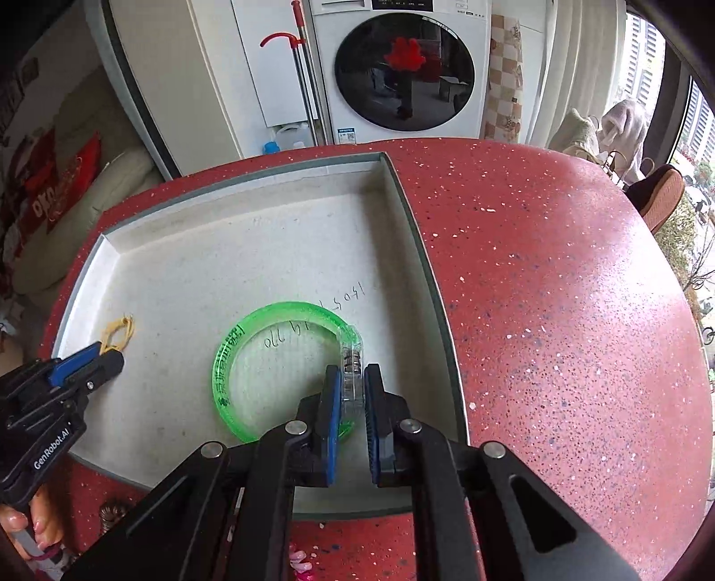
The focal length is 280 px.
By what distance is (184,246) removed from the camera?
0.653ft

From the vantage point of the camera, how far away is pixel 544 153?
23.0 cm

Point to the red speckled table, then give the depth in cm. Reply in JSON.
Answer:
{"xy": [558, 290], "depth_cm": 14.6}

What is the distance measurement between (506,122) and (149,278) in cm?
125.7

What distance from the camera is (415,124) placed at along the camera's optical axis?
2.847 ft

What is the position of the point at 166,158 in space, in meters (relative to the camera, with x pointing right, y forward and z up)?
(-0.642, 0.705, 0.513)

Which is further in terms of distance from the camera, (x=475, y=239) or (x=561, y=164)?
(x=561, y=164)

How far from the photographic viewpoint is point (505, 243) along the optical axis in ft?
0.554

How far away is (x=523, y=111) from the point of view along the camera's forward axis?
762 mm

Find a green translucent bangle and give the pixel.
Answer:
(246, 335)

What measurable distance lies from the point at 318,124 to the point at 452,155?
885 millimetres

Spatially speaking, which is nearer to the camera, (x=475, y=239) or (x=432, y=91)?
(x=475, y=239)

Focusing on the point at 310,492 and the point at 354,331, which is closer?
the point at 310,492

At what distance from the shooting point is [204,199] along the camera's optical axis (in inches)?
7.24

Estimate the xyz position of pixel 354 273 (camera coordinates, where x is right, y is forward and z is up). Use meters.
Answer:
(0.002, 0.164, 0.019)

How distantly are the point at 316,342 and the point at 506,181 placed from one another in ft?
0.718

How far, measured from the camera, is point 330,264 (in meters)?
0.170

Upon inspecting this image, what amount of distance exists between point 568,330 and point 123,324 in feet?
1.037

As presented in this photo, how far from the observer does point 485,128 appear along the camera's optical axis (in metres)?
0.882
